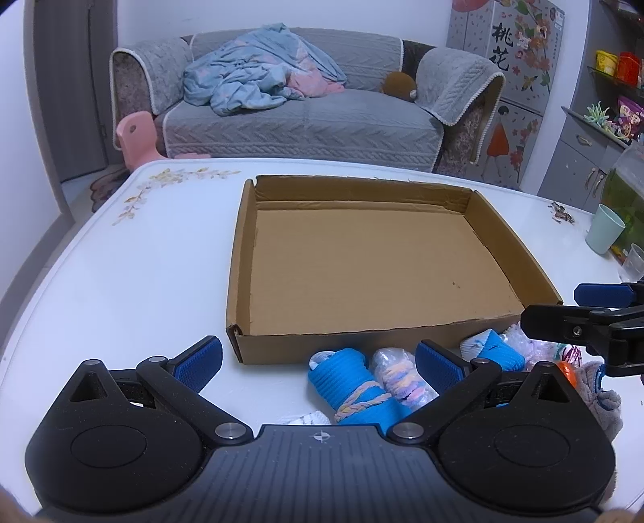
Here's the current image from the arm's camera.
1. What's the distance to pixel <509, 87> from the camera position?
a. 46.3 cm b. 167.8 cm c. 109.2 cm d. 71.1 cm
c
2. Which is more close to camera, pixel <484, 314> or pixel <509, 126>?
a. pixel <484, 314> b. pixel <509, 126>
a
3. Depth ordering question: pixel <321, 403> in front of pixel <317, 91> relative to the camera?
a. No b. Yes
b
